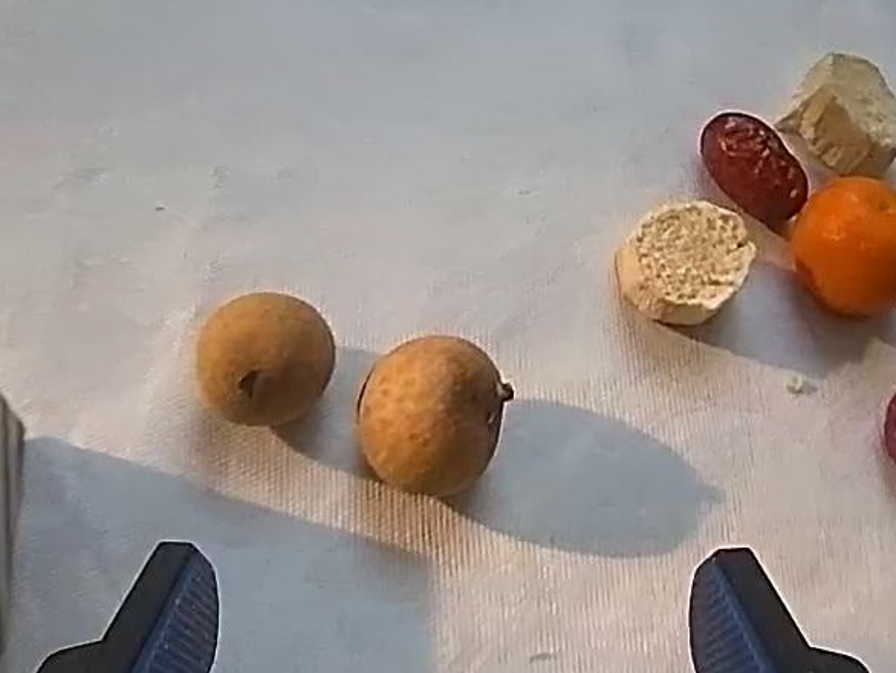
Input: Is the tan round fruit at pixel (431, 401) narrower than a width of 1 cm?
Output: nope
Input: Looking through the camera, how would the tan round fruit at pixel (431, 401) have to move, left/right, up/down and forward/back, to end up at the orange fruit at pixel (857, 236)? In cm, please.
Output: 9 cm to the right, 3 cm up, 3 cm forward
